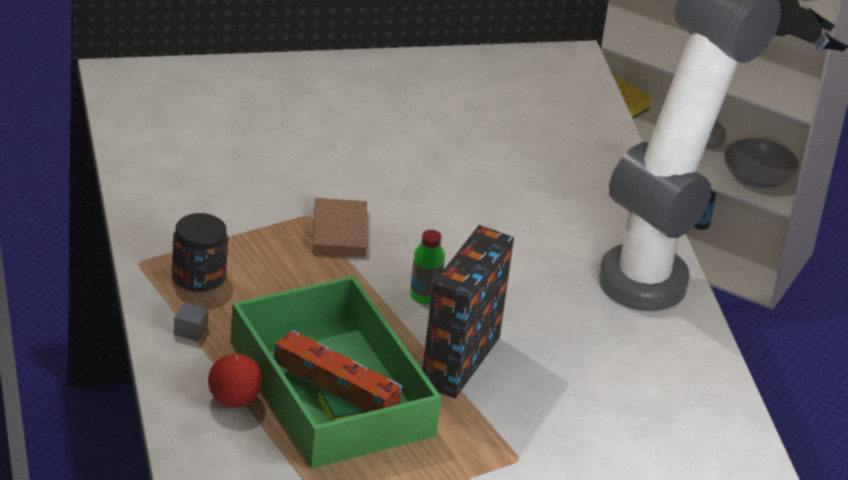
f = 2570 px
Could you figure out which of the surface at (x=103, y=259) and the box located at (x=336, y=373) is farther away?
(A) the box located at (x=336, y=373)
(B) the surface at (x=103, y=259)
B

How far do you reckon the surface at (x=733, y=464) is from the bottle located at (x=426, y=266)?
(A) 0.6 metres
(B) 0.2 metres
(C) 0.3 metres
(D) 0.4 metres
A

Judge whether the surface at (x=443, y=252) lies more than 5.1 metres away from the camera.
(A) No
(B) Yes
A

